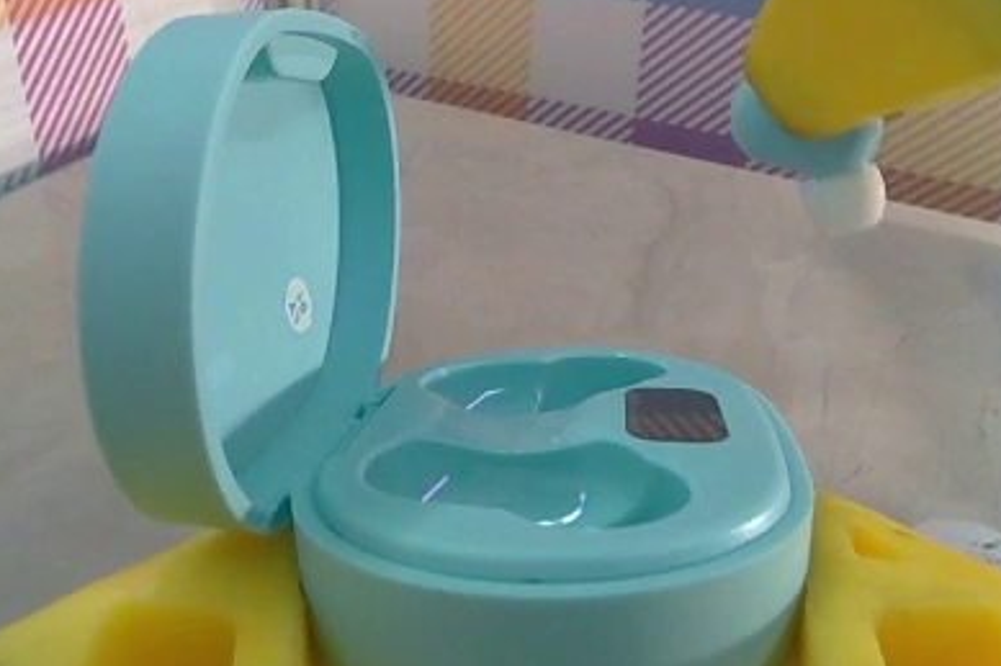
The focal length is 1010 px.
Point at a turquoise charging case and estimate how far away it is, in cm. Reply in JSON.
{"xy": [557, 541], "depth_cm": 6.3}
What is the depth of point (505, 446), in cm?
8.2
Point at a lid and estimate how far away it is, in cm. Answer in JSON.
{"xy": [243, 196], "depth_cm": 8.7}
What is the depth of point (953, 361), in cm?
47.0
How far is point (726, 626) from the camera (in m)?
0.06
